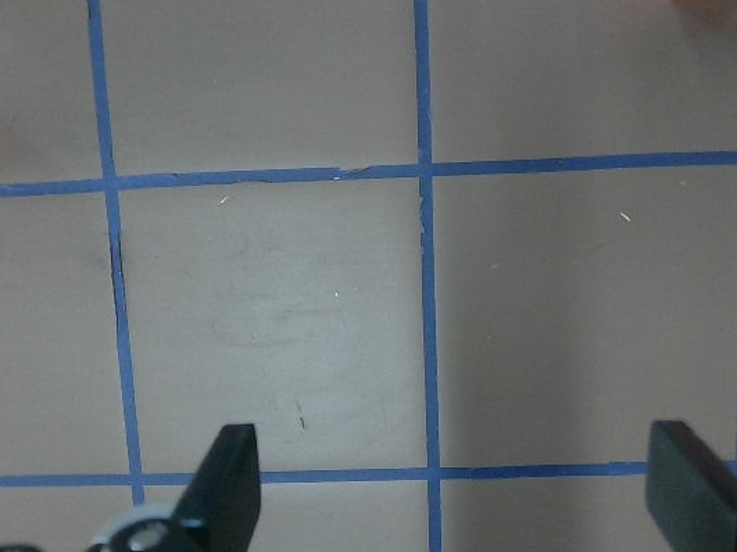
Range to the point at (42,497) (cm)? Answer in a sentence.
Its depth is about 54.7cm.

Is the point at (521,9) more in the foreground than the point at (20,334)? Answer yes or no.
yes

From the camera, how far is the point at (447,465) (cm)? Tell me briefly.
Around 51.1cm.

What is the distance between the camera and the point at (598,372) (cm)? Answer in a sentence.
It's roughly 49.0cm from the lens.

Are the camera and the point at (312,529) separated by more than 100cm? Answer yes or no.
no

